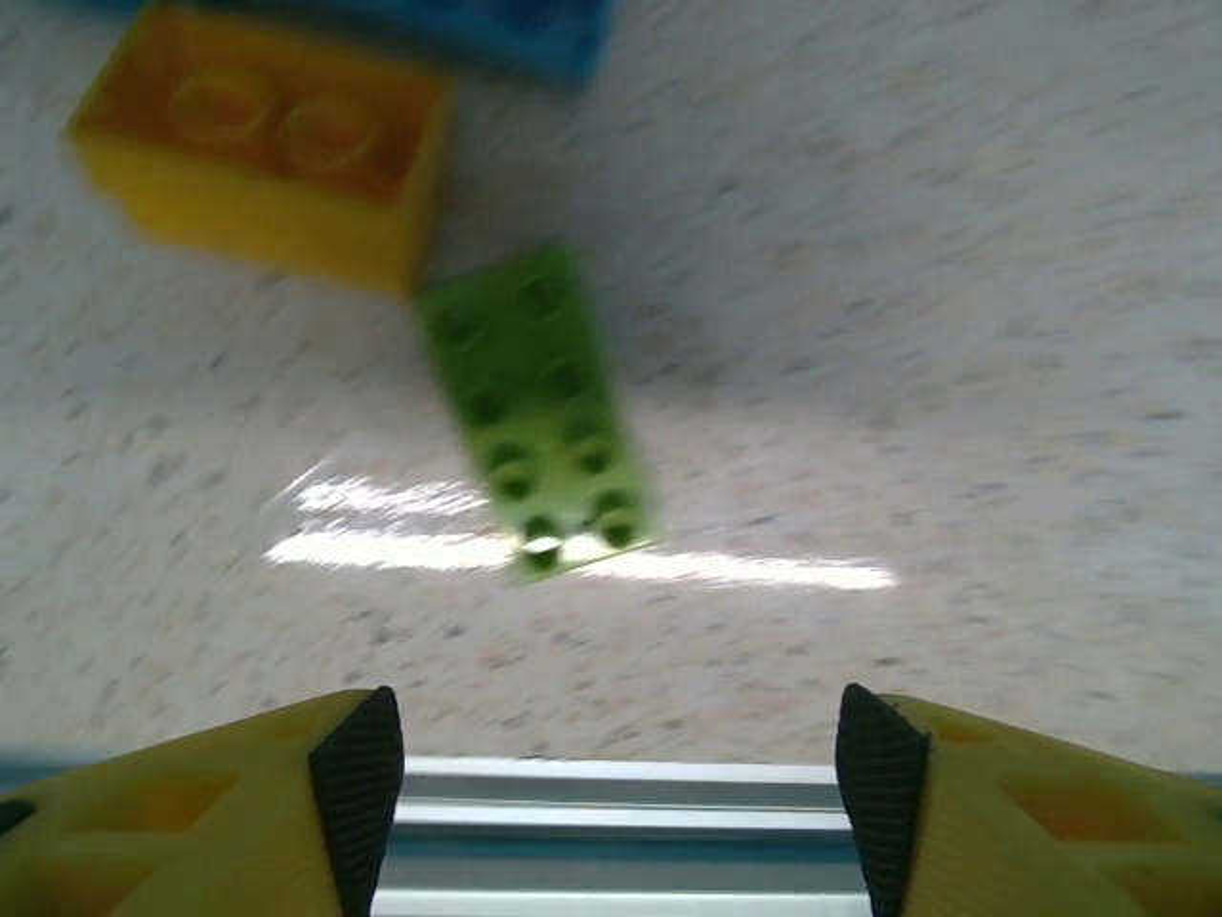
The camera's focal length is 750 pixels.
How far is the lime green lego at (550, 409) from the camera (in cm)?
14.6
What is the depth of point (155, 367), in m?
0.146
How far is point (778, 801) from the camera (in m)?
0.194
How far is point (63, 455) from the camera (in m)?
0.150
